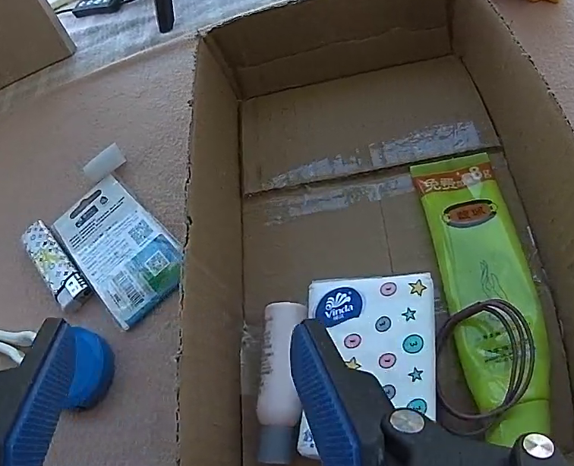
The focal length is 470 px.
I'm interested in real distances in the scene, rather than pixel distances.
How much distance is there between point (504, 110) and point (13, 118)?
42.5cm

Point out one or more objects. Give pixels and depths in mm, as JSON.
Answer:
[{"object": "green tube", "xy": [483, 281], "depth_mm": 200}, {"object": "patterned tissue pack", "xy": [388, 326], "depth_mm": 182}, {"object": "small pale bottle", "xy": [274, 364], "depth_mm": 196}, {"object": "box", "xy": [399, 136], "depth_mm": 262}]

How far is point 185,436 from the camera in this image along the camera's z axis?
155 mm

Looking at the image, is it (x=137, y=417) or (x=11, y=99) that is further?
(x=11, y=99)

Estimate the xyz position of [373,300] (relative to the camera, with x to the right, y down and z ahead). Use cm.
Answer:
(3.6, 2.7, 18.9)

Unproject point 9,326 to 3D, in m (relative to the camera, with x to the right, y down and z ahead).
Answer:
(-0.185, 0.067, 0.274)

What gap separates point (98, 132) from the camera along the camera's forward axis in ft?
1.124

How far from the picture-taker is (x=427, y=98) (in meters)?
0.270

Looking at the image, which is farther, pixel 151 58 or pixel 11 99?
pixel 11 99

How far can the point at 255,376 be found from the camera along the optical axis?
21.7cm

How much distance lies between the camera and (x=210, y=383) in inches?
7.25

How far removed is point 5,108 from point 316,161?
13.74 inches

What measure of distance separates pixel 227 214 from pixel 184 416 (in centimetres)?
11.6

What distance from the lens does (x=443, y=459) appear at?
0.072m

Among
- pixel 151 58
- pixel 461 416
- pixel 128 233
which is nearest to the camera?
pixel 461 416

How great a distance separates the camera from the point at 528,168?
8.51 inches

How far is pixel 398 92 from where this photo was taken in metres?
0.278

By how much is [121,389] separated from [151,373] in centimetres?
2.1
